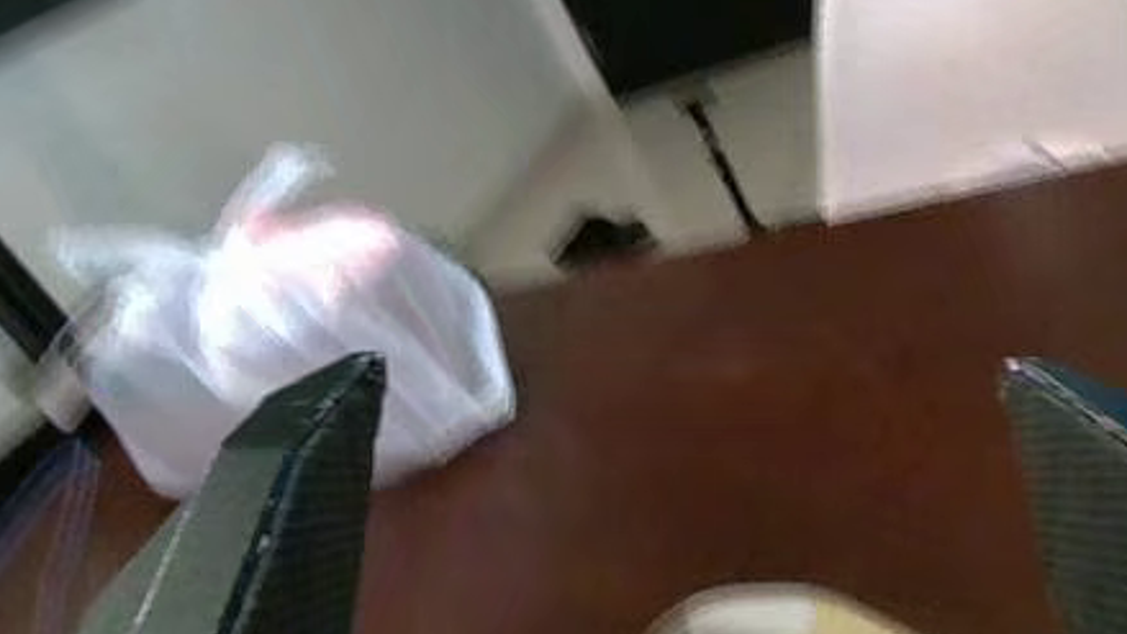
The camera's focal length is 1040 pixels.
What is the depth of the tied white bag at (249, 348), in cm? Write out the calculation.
Actual size ≈ 20.1 cm
Edges: (97, 409), (458, 266)
Size in the image = √((458 − 97)² + (409 − 266)²) = 388 px
Distance = focal length × actual size / size in the image = 1040 × 20.1 / 388 = 53.9 cm
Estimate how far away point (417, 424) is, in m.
0.520
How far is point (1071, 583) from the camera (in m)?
0.095
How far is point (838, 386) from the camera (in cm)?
40.9
